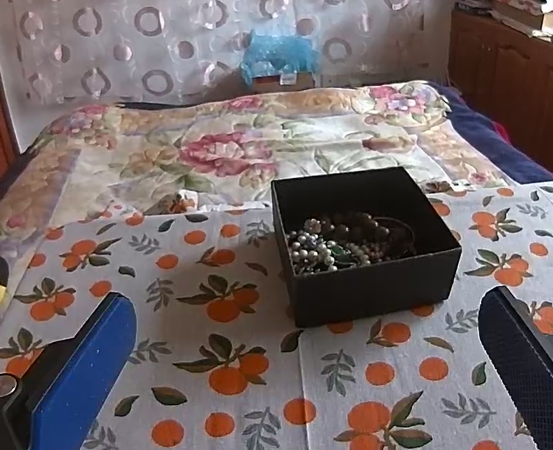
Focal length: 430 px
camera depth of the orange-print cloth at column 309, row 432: 25.0 cm
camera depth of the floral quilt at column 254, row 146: 120.6 cm
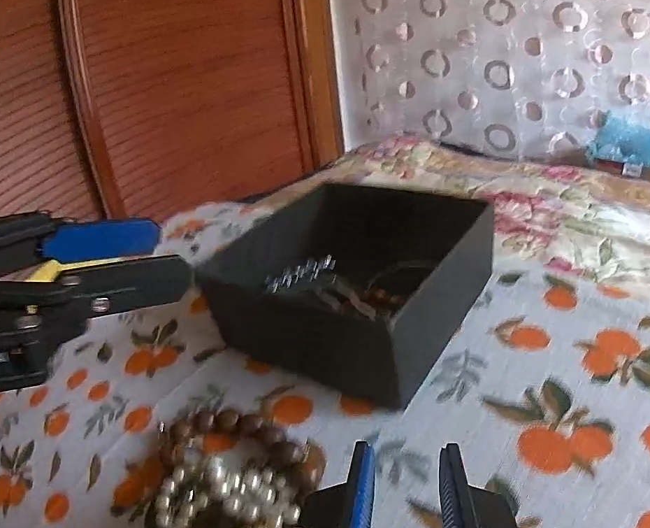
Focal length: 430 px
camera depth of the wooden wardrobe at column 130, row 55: 84.9 cm
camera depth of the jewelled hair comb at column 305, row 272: 27.6 cm
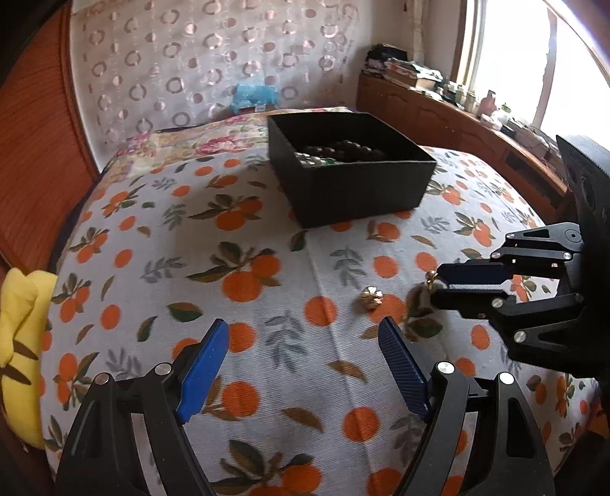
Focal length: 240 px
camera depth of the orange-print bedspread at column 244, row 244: 17.5 cm
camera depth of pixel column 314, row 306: 14.6 cm
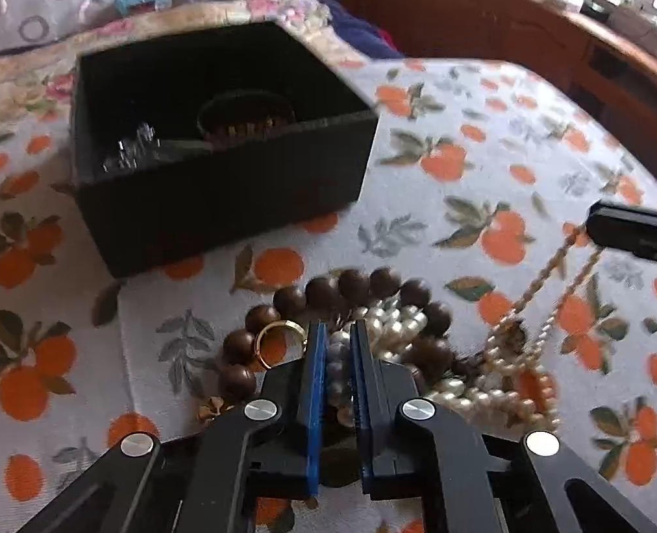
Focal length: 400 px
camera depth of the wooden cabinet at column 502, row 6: 108.6 cm
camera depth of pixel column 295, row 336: 15.5 cm
